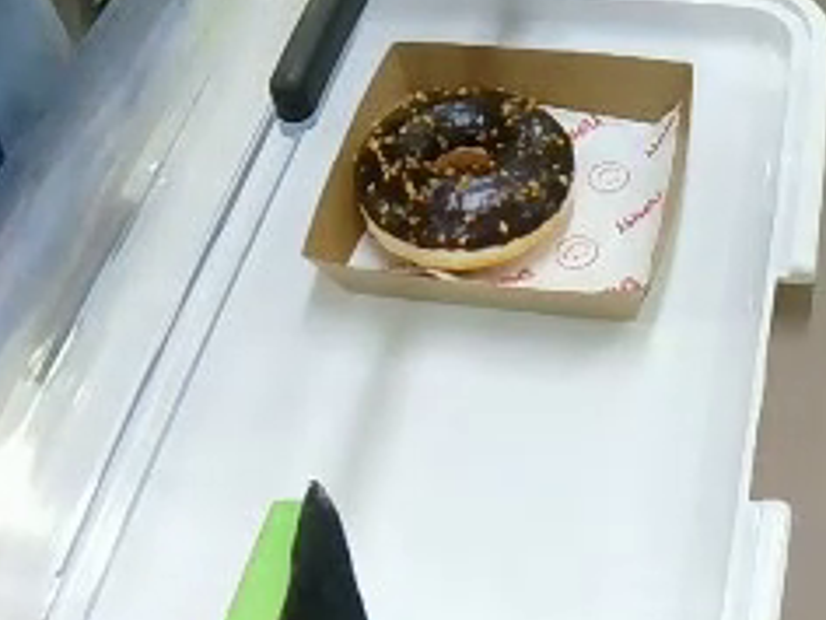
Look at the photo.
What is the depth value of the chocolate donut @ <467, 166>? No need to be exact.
54 cm
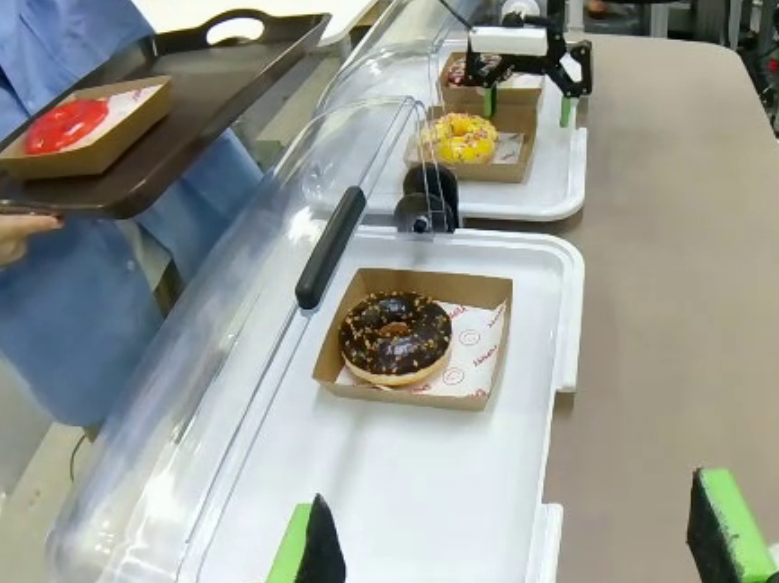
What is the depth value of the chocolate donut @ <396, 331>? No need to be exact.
54 cm
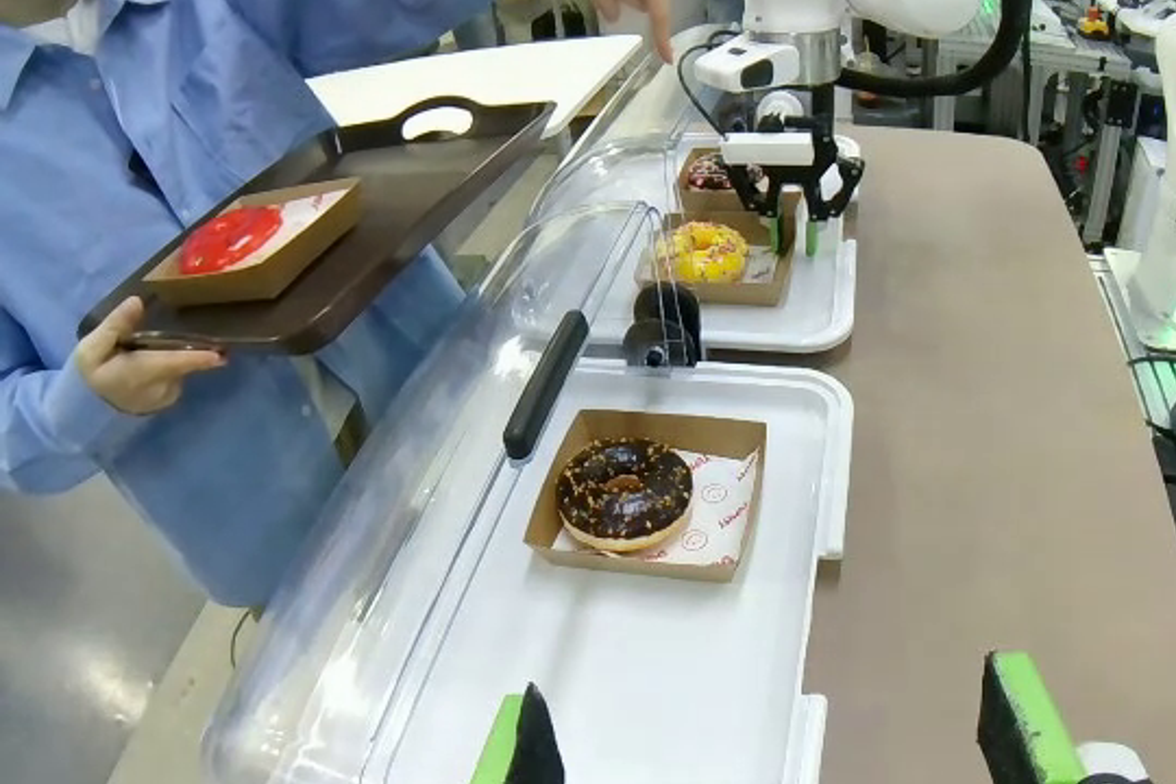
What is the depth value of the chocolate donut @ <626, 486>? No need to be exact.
54 cm
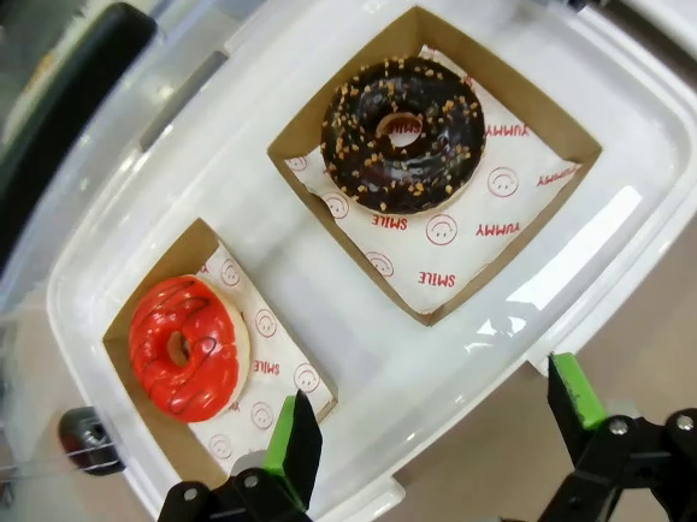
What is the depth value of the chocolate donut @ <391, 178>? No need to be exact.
23 cm
